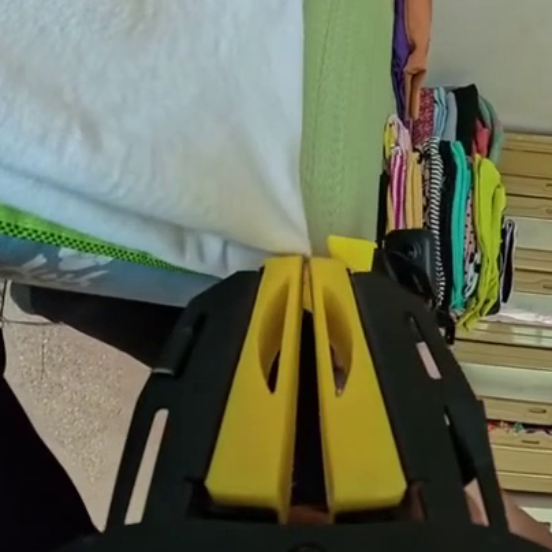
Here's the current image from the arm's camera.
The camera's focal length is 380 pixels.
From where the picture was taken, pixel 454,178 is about 91 cm away.
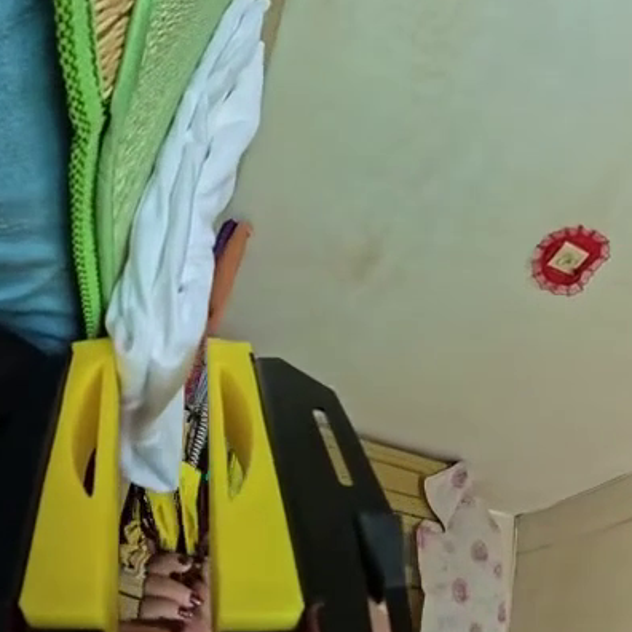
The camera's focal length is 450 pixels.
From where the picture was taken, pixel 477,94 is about 131 cm away.
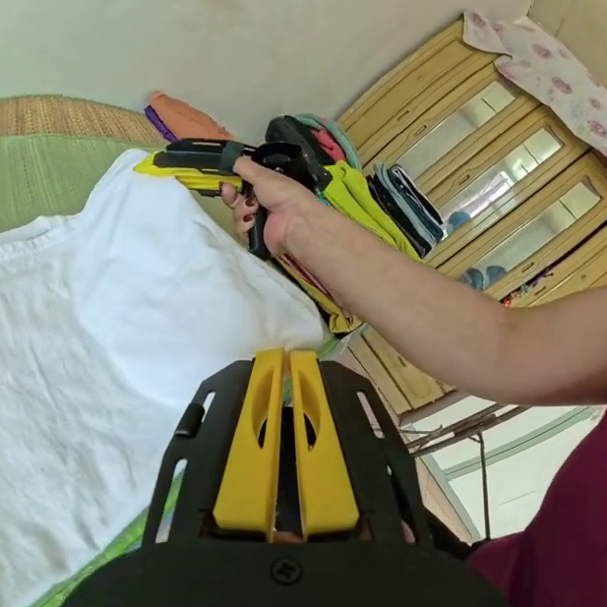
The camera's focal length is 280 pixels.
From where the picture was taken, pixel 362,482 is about 6 cm away.
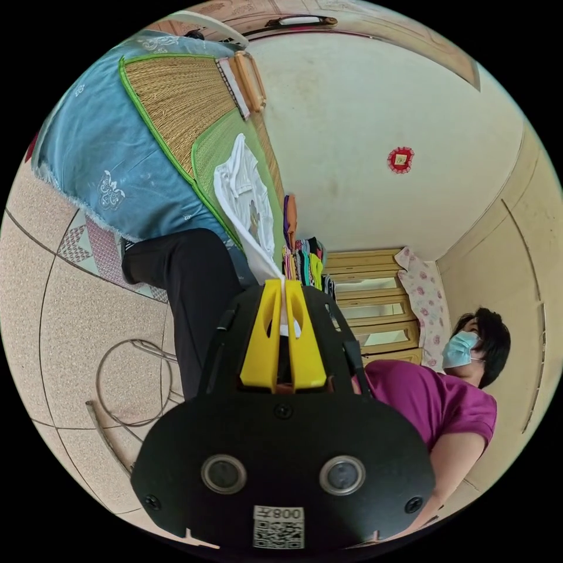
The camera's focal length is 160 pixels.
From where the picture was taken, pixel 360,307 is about 250 cm away.
